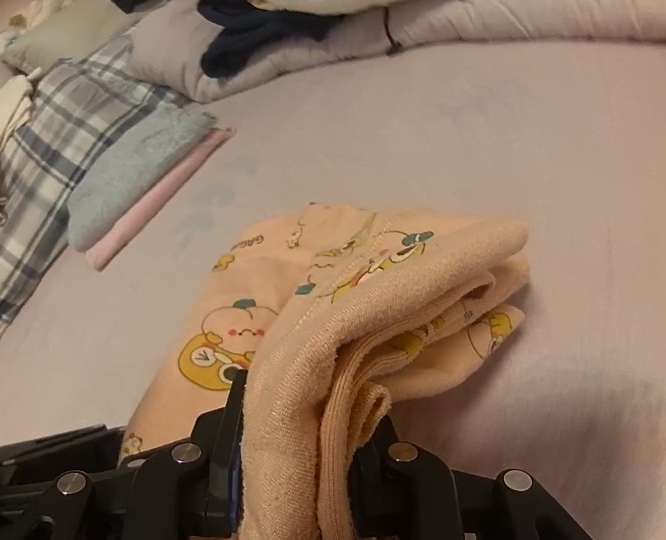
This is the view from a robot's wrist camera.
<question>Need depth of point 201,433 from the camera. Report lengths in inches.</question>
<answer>3</answer>
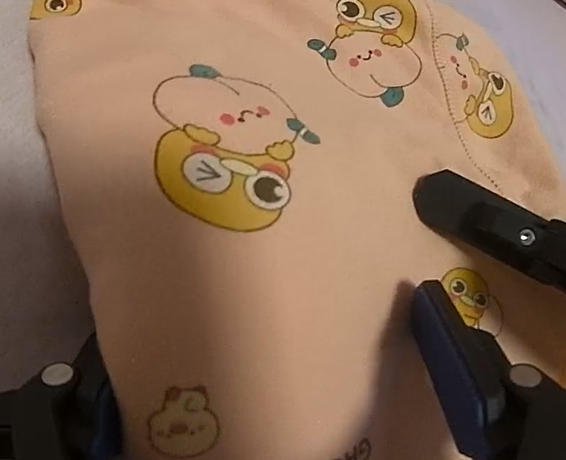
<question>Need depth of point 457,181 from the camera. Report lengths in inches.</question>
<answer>5</answer>
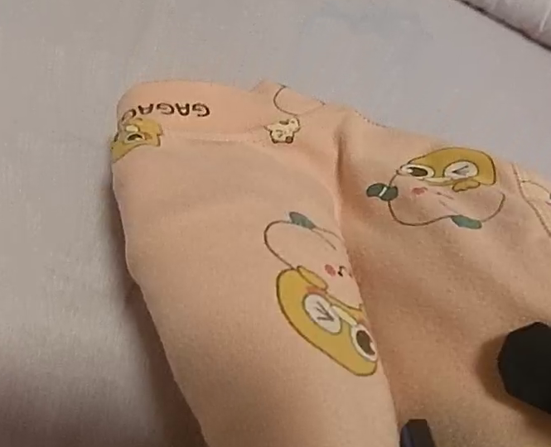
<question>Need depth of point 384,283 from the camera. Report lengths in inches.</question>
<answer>5</answer>
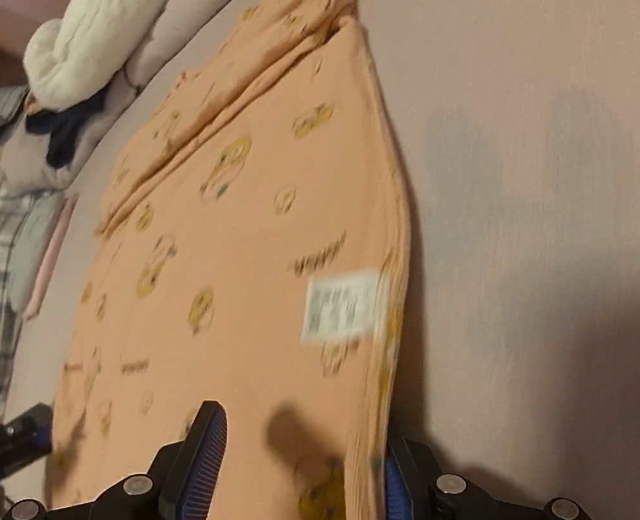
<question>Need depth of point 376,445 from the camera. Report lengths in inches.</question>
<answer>4</answer>
